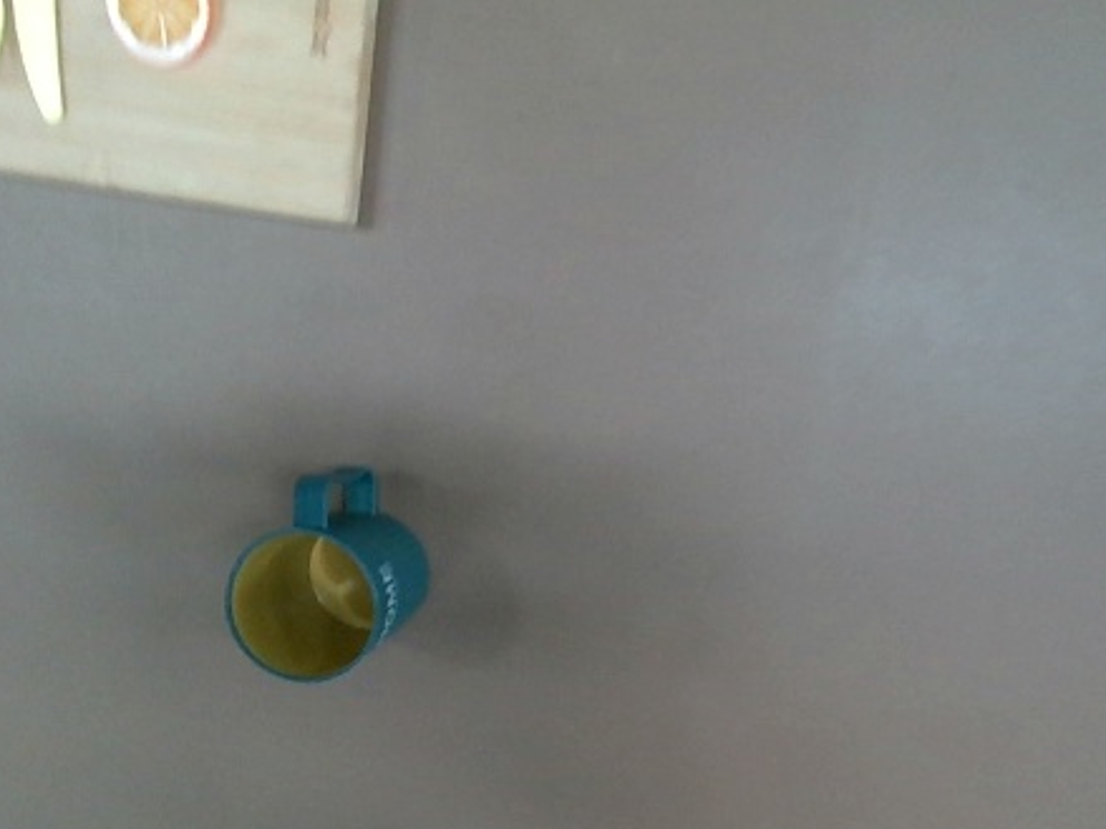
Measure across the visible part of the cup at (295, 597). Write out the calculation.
Real size: about 10.8 cm
Edge pixels: (239, 645), (392, 517)
Size in pixels = sqrt((392 - 239)^2 + (645 - 517)^2) = 199 px
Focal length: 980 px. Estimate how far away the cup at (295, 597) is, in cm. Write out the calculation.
Distance from the camera = focal length * real size / size in pixels = 980 * 10.8 / 199 = 53.2 cm
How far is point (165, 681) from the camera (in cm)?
61.8
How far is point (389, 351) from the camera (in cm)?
57.1
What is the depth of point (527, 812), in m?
0.622
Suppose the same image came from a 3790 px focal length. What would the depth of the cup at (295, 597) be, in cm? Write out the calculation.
Distance from the camera = focal length * real size / size in pixels = 3790 * 10.8 / 199 = 205.7 cm
